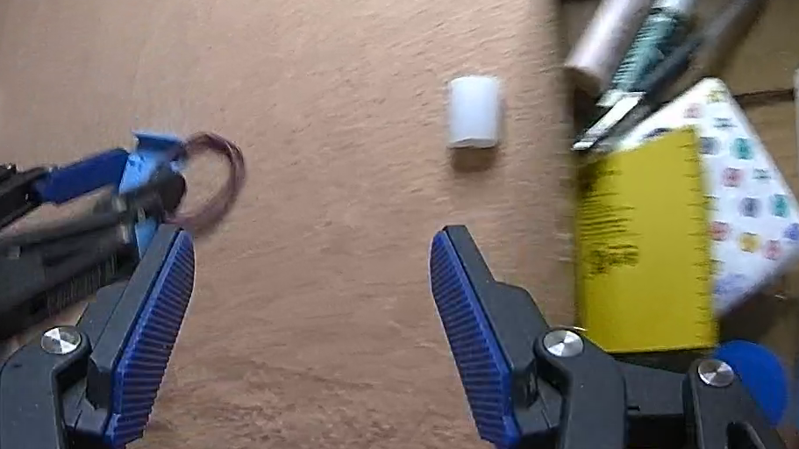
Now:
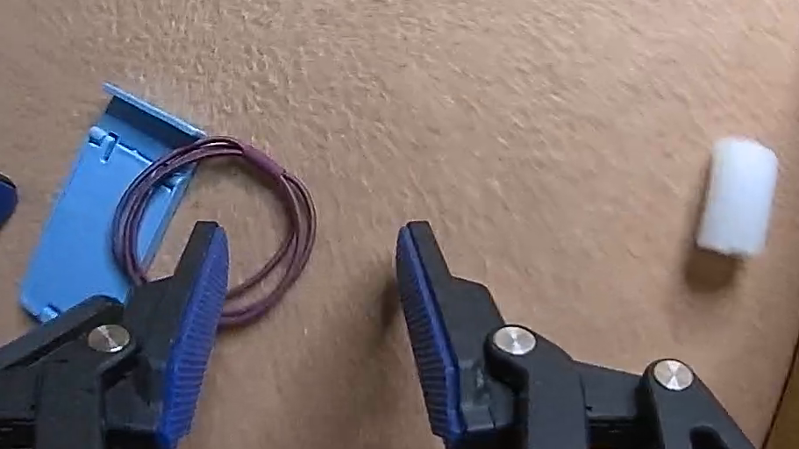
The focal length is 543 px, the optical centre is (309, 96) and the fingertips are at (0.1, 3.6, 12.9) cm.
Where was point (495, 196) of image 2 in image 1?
[327, 155]
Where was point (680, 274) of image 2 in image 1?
[450, 168]
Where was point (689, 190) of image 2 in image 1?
[444, 118]
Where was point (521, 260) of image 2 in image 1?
[347, 183]
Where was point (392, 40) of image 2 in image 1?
[268, 93]
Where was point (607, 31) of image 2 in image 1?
[379, 50]
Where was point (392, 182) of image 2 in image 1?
[275, 163]
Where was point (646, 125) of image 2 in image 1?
[409, 92]
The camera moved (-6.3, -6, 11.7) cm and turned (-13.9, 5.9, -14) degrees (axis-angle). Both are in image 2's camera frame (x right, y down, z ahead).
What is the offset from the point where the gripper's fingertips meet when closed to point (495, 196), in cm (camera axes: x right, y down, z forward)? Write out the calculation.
Match in image 1: (327, 155)
Lens distortion: small
With the camera's turn undone = (327, 155) rotated by (13.9, -5.9, 14) degrees = (273, 20)
Parallax in x = 273 − 495 = -222 px
Pixels from centre = 273 − 309 = -36 px
Depth = (focal length × move right − pixels from centre × move ahead) / parallax = (543 × (-6.3) − (-36) × 11.7) / (-222) = (-3420.9 − (-421.2)) / (-222) = -2999.7 / (-222) = 13.5 cm
Right of the camera ≈ 4.9 cm
Down from the camera ≈ 2.6 cm
Offset = (right, down, depth) − fingertips = (4.9, 2.6, 13.5) − (0.1, 3.6, 12.9) = (4.8, -1.0, 0.6) cm
If I closed now, would that point be between the fingertips? maybe
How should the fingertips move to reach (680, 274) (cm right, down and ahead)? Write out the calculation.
Match in image 1: (450, 168)
Lens distortion: too large to triangulate
Depth by eye ≈ 11.2 cm
Right of the camera ≈ 9.7 cm
Down from the camera ≈ 4.6 cm
Offset = (right, down, depth) − fingertips = (9.7, 4.6, 11.2) − (0.1, 3.6, 12.9) = (9.6, 1.0, -1.7) cm
If I closed now, would that point be between the fingertips? no
